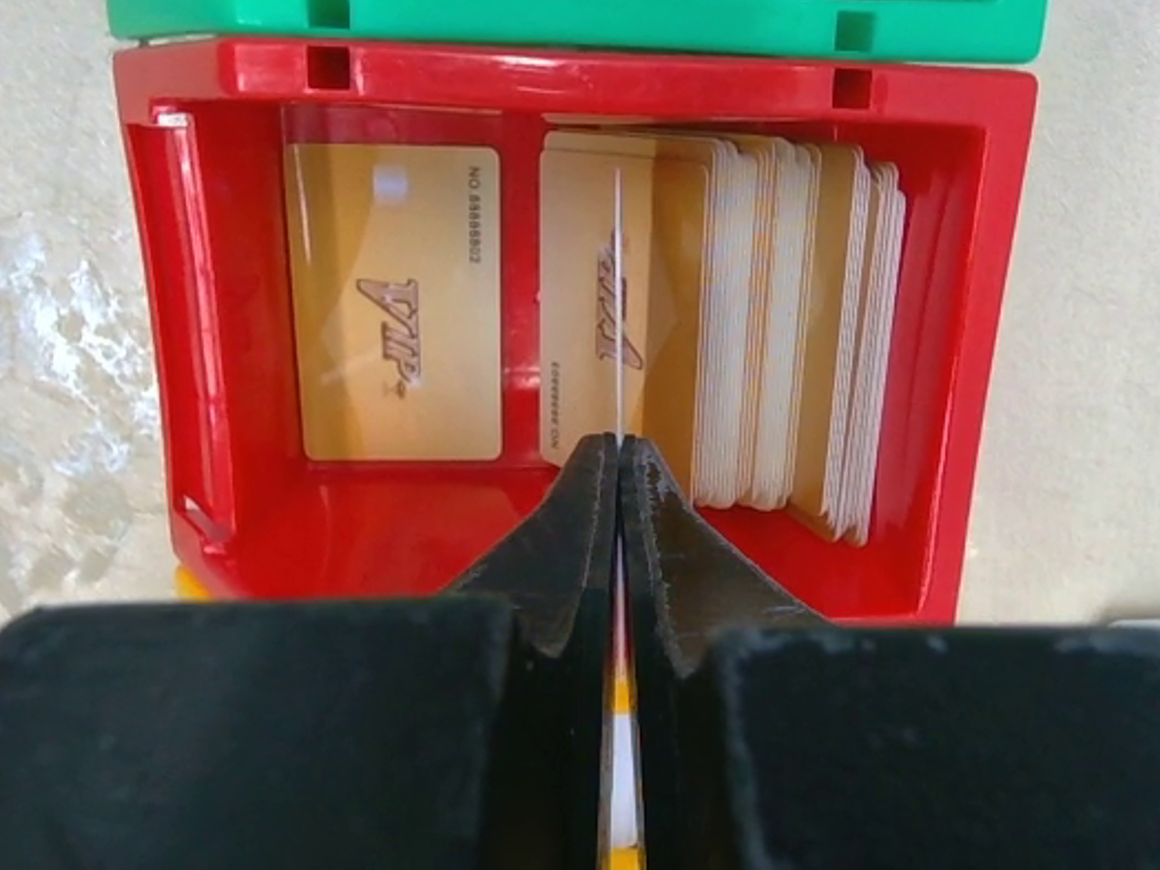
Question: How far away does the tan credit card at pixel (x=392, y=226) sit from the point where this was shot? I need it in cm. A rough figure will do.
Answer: ~22cm

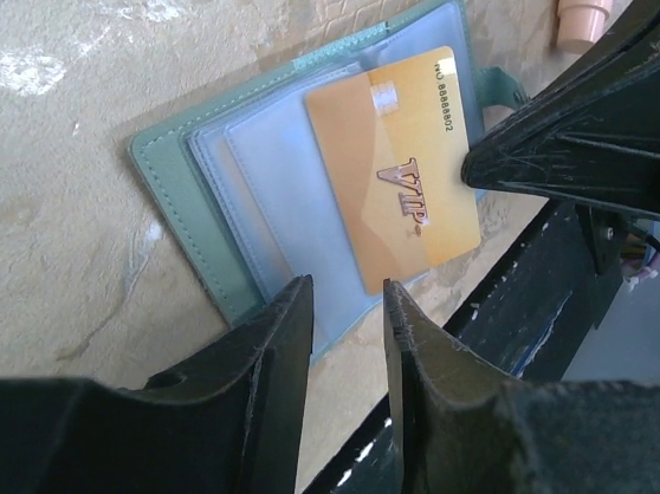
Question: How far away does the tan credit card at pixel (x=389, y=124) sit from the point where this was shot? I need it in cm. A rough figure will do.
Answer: ~16cm

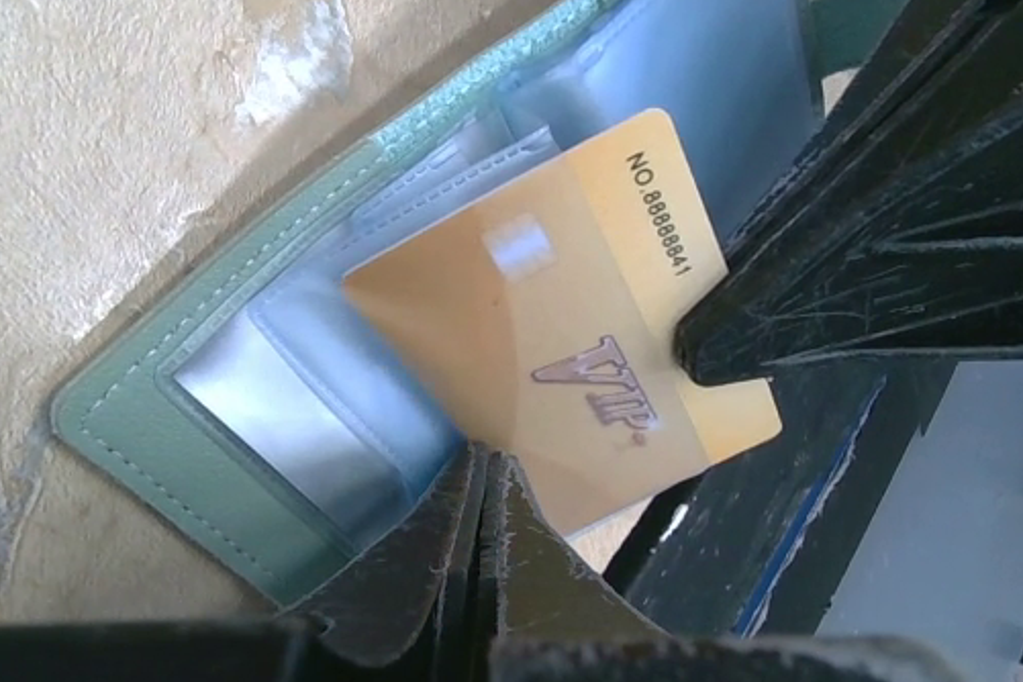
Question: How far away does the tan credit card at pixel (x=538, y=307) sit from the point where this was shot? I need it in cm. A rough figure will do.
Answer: ~14cm

